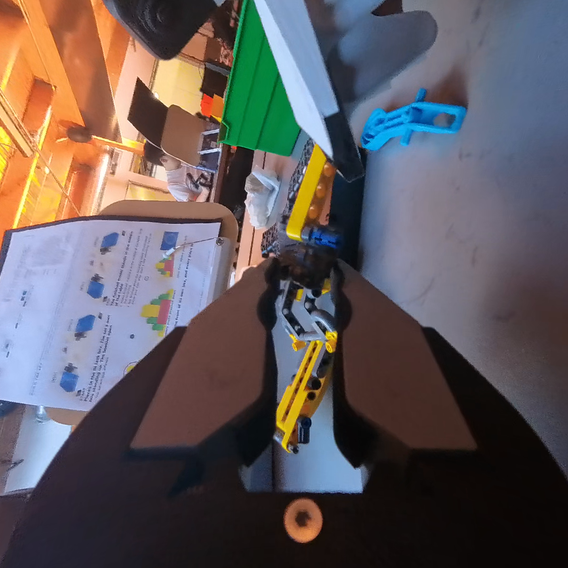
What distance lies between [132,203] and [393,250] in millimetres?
487

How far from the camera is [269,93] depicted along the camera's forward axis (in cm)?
40.5

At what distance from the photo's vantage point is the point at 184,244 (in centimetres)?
50.5

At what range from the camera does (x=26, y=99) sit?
5.303m

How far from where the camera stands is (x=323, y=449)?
221 mm

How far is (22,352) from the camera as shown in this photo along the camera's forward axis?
51.0 centimetres

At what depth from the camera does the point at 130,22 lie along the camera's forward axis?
18.3 cm

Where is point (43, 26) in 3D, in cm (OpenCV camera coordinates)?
(-307.2, -331.4, 456.3)

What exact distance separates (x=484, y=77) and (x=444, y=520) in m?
0.174

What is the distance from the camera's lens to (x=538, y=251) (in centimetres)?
10.5

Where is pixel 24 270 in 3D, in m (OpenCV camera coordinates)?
(-0.432, -0.021, 0.584)

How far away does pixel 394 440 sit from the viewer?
62 millimetres

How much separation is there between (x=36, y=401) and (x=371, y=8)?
0.566m

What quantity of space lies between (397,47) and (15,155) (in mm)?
6609

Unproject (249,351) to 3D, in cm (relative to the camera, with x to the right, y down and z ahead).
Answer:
(-0.8, 1.8, 8.6)

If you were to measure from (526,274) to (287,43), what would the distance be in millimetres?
111

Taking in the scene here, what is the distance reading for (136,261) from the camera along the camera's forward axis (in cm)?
51.0

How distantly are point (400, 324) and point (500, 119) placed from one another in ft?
0.344
